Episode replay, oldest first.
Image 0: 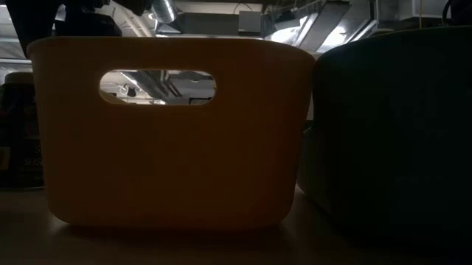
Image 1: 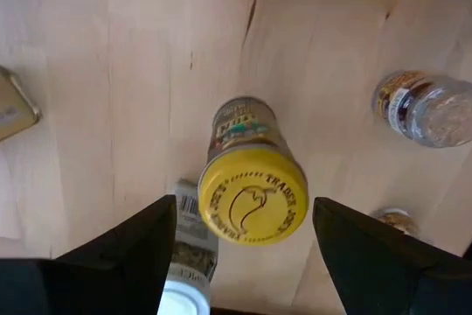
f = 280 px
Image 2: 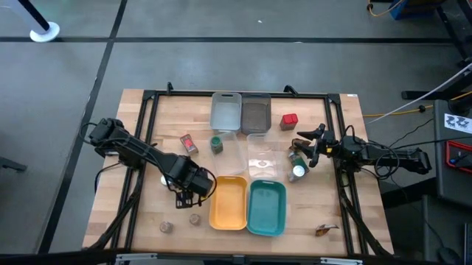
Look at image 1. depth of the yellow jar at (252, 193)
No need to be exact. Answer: Approx. 5 inches.
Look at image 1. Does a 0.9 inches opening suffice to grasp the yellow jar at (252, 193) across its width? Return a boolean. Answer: False
